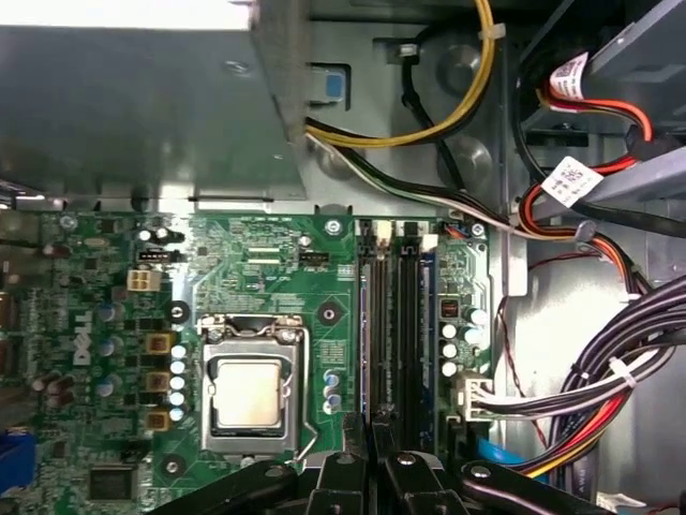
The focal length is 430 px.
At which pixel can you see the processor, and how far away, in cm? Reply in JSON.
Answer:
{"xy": [249, 387], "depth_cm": 20.3}

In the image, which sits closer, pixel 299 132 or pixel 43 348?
pixel 299 132

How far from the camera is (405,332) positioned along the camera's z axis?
20.5 centimetres

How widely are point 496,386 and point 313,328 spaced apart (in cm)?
9.9

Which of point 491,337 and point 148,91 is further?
point 491,337

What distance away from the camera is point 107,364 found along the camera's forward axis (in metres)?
0.208

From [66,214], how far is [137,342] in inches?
2.92

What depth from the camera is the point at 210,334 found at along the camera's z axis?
0.208 meters

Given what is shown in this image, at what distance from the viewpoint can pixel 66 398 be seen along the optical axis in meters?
0.204

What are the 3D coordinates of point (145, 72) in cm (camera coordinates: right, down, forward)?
(-4.1, -4.0, 8.8)

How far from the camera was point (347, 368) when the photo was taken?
210 millimetres

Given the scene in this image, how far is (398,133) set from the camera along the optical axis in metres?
0.227

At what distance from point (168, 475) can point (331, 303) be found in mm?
115

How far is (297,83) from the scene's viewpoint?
6.05 inches

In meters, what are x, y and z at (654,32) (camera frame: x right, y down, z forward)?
(0.100, -0.074, 0.134)

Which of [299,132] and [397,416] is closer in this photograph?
[299,132]

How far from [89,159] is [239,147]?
0.199 feet

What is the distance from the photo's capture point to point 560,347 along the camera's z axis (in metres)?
0.229
